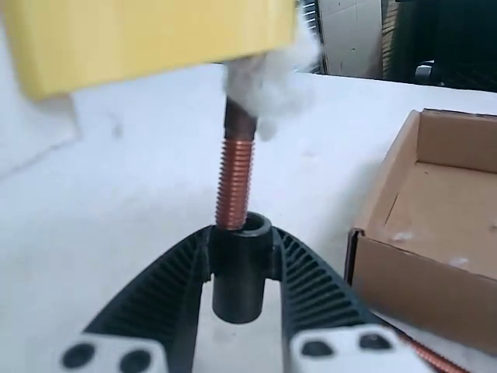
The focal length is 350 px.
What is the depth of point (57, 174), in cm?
32.4
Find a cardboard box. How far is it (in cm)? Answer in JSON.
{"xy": [413, 213], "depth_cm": 22.8}
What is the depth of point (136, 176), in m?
0.308
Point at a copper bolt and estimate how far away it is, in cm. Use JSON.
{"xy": [241, 126], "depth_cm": 10.3}
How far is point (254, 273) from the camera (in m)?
0.116
